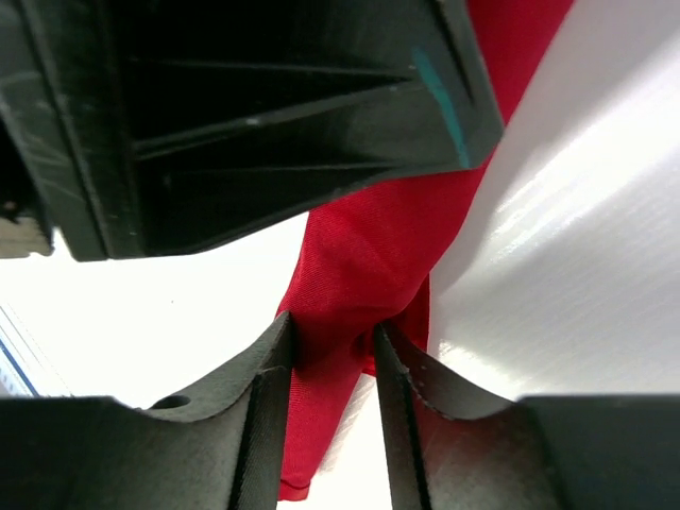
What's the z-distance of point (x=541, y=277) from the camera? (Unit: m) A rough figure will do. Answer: Close to 0.12 m.
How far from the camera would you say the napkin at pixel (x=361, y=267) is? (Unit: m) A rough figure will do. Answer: 0.12 m, roughly.
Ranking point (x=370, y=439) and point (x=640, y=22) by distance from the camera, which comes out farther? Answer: Looks like point (x=370, y=439).
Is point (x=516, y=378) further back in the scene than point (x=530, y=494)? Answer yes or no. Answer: yes
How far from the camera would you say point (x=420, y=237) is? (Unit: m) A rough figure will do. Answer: 0.11 m.
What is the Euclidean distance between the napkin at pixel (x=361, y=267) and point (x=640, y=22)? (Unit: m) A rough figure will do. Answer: They're about 0.09 m apart.
